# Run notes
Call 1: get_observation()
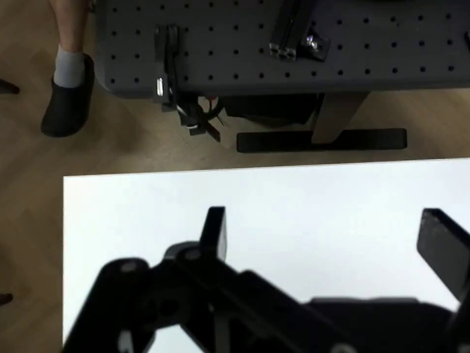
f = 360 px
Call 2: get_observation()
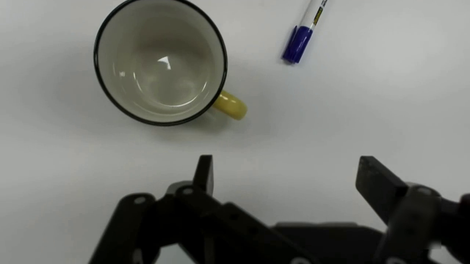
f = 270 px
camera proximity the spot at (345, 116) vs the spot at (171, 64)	spot at (171, 64)
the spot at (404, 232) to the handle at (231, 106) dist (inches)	6.4
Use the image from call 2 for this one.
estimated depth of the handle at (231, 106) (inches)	8.9
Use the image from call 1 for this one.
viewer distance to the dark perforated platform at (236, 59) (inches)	16.7
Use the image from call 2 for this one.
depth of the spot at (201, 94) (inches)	10.2
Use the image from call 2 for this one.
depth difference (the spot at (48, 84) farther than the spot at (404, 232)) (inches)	7.2
